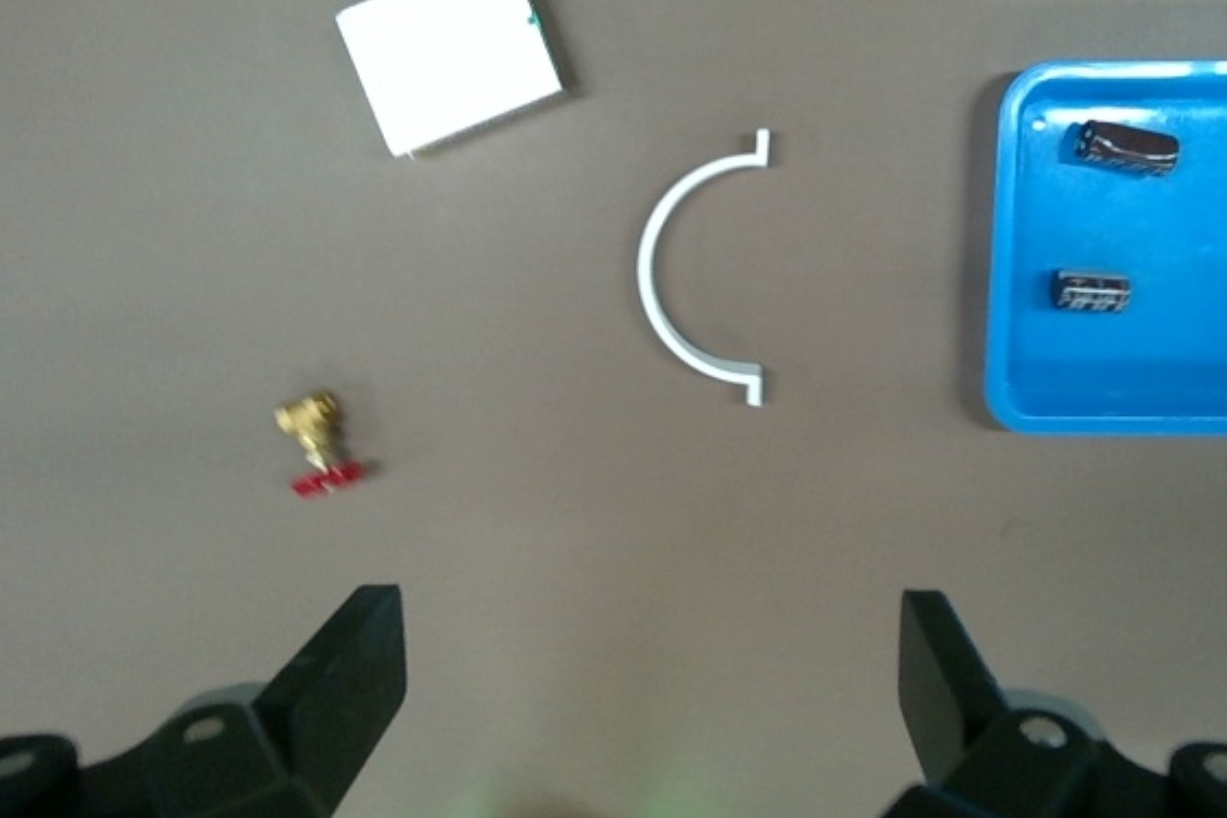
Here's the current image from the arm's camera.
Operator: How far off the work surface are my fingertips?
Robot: 48.0 cm
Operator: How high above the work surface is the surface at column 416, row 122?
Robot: 3.7 cm
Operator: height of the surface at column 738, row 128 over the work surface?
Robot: 0.0 cm
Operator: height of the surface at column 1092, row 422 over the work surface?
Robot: 3.2 cm
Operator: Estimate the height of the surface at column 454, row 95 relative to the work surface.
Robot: 3.8 cm
